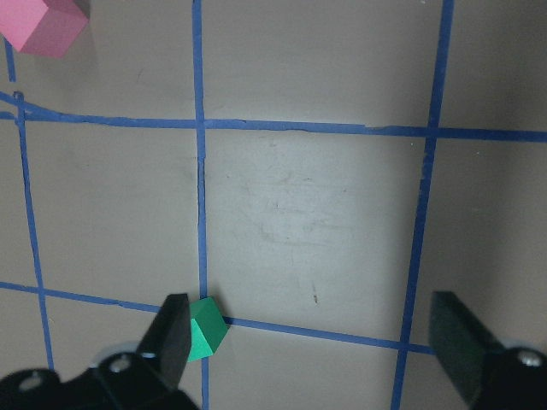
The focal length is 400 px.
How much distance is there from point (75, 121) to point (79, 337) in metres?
0.30

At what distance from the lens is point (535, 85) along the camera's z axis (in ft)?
1.17

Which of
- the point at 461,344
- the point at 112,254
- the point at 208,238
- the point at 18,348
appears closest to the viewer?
the point at 461,344

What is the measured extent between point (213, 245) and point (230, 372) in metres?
0.17

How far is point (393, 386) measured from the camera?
46.4 centimetres

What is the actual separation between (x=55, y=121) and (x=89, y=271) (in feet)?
0.63

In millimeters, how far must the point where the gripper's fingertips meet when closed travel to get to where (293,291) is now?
309

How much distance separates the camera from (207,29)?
407mm

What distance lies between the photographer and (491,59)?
0.36 metres

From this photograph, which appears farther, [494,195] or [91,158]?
[91,158]

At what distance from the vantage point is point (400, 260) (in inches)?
16.70

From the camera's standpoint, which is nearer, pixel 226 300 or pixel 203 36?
pixel 203 36

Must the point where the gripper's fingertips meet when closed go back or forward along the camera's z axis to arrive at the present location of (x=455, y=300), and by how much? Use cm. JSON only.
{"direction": "back", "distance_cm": 2.6}

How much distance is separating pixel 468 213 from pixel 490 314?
0.374ft

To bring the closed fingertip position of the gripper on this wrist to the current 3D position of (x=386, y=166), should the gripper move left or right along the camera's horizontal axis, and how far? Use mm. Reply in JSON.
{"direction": "right", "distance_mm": 95}

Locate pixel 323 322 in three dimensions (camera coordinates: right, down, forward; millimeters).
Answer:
(50, 138, 463)

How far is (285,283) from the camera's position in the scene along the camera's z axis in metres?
0.46

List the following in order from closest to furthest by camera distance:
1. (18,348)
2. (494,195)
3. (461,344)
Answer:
(461,344) < (494,195) < (18,348)

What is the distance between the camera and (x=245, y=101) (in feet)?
1.37

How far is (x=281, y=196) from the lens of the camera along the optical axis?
0.43 metres

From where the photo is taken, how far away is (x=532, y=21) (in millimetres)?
343

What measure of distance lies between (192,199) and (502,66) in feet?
1.11

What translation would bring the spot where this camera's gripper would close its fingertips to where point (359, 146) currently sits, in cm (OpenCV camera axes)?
(6.8, -9.6, 24.4)

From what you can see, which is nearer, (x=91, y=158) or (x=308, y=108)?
(x=308, y=108)

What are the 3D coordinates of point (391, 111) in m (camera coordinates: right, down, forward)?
(0.107, -0.089, 0.388)

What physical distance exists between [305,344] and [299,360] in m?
0.03

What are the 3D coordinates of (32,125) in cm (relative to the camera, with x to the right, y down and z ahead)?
(-30.1, -9.4, 48.2)
